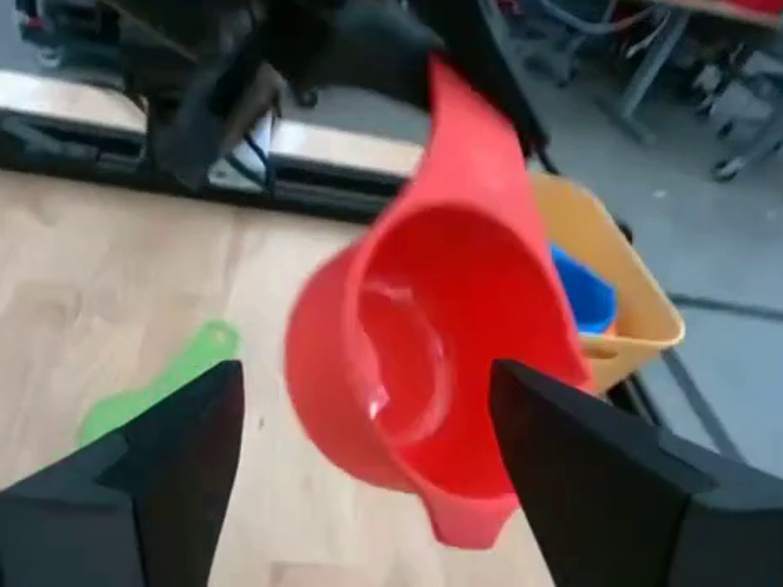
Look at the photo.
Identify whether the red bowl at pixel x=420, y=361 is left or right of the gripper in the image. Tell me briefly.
Right, judging by the image.

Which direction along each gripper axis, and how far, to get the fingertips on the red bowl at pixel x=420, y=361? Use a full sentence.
Go 0.9 in to the right, 0.9 in down and 2.1 in forward.

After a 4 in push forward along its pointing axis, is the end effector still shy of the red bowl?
No

